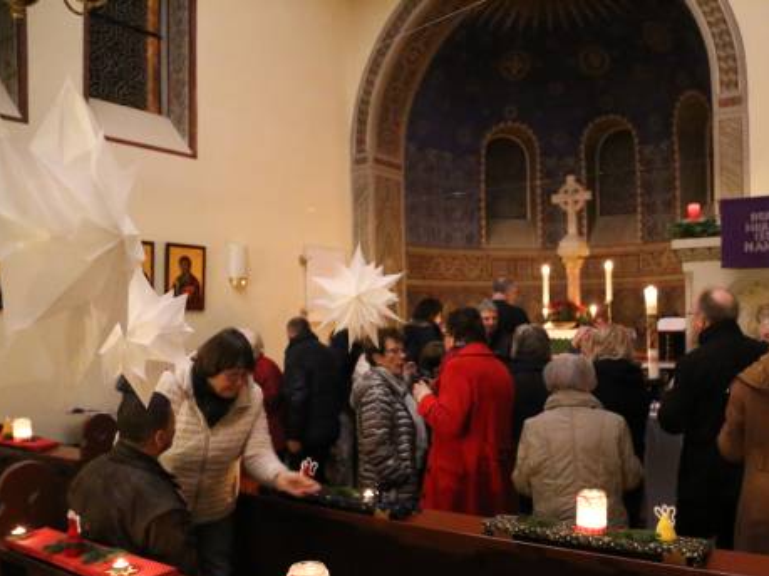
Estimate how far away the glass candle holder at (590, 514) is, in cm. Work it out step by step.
Opposite edges: (590, 488), (590, 535)
True size ≈ 16.9 cm
Size in the image = 535 − 488 = 47 px
Focal length ≈ 740 px
Depth = focal length × true size ÷ size in the image = 740 × 16.9 ÷ 47 = 266.1 cm
